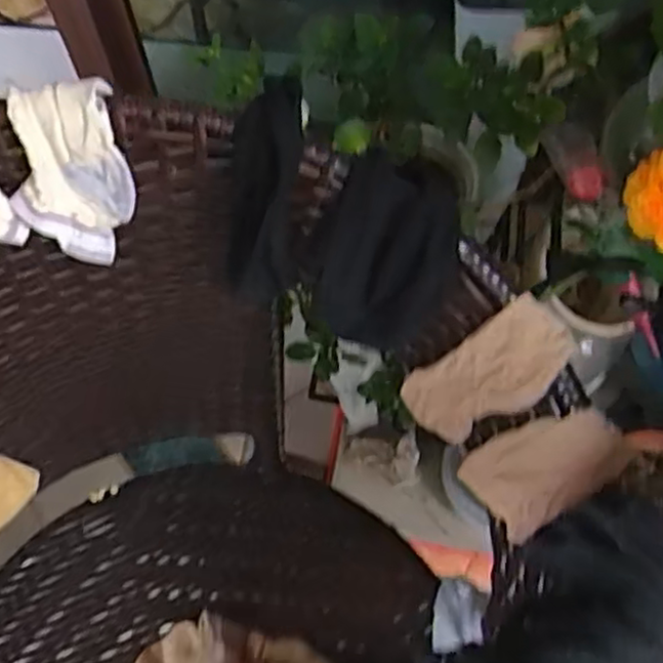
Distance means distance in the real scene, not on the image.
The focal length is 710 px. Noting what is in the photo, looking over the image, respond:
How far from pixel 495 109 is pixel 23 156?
1.186 feet

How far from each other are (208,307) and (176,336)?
3.8 centimetres

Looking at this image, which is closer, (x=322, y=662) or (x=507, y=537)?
(x=507, y=537)

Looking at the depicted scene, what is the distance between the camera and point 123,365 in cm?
52.1

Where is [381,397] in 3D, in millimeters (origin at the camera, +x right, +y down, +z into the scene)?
(46, 60, 659)

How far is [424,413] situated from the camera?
1.537ft

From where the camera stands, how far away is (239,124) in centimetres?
39.1

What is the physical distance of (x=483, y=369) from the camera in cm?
42.6

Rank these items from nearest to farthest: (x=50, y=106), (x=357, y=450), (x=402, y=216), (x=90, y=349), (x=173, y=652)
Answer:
(x=50, y=106) < (x=402, y=216) < (x=90, y=349) < (x=173, y=652) < (x=357, y=450)

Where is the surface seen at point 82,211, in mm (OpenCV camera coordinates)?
(-145, -70, 405)

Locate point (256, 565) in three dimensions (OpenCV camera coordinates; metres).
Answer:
(-0.063, 0.195, 0.597)

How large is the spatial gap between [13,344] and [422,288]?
279mm

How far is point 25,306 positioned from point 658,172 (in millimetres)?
430

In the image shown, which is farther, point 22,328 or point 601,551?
point 22,328

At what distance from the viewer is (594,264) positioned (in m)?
0.586

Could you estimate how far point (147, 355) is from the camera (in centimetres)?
51.9

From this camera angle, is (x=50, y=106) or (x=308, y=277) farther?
(x=308, y=277)

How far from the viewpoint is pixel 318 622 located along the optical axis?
1.884 feet

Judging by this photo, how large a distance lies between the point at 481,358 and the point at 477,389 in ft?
0.069

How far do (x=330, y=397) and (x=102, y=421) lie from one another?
0.430 m

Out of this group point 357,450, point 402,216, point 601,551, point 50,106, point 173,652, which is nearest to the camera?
point 601,551

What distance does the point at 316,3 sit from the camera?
1.427 meters

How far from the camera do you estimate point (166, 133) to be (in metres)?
0.392
